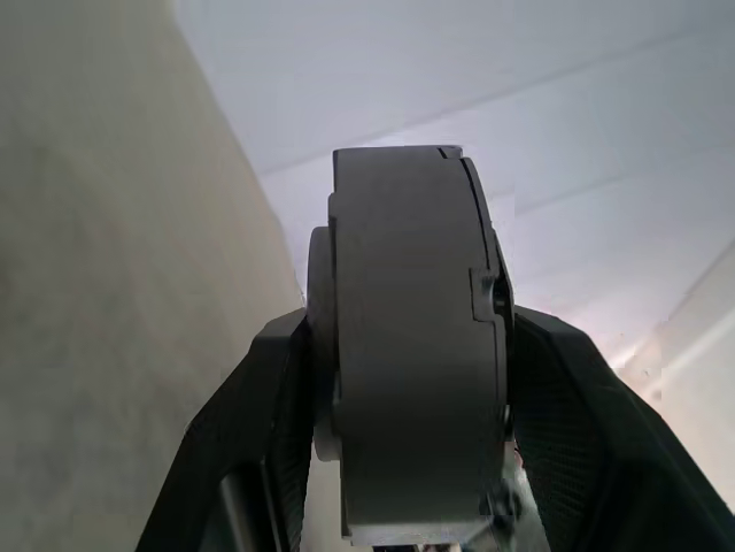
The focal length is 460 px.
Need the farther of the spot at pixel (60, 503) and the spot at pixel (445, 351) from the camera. the spot at pixel (60, 503)
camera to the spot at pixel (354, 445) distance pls 8.1 centimeters
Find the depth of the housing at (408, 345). 8.0 centimeters
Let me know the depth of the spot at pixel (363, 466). 8.3 centimeters
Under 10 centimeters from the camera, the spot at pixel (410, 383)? yes
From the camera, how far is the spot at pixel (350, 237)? 9.0 centimeters
